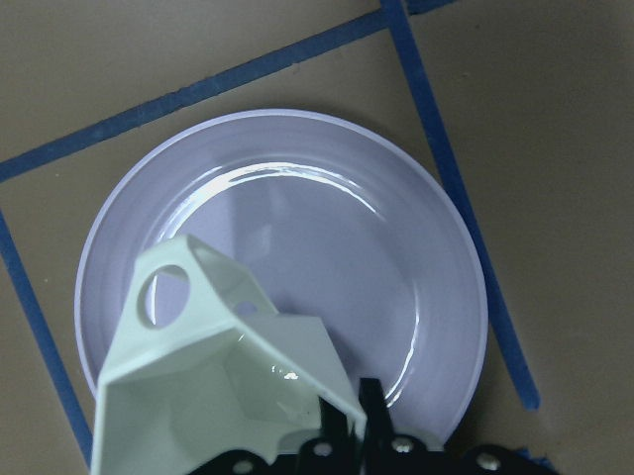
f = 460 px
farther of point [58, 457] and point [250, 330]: point [58, 457]
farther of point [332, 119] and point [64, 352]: point [64, 352]
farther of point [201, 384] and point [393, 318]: point [393, 318]
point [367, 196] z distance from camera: 226 millimetres
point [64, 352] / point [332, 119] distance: 195 millimetres
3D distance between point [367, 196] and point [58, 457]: 229 millimetres
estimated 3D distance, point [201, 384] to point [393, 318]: 102 millimetres
